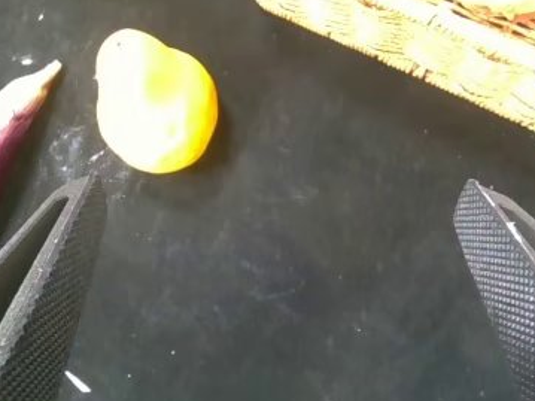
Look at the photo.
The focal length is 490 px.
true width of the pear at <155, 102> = 68 millimetres
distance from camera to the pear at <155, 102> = 260 millimetres
